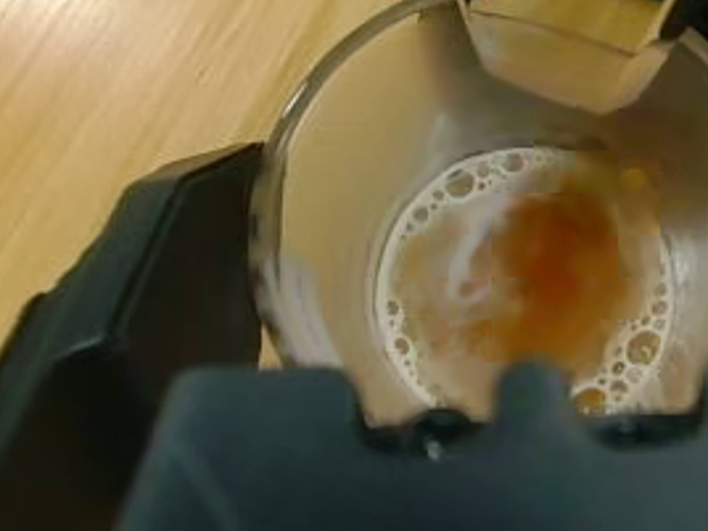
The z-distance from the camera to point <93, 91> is 24.7 centimeters.
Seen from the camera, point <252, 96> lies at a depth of 23.6 centimeters.
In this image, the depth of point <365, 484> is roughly 5.2 centimeters.
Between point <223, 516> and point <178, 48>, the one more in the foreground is point <223, 516>.
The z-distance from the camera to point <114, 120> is 24.3 centimeters.
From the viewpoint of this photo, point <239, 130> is 23.5 centimeters away.
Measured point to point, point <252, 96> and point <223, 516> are 19.6 centimeters apart.
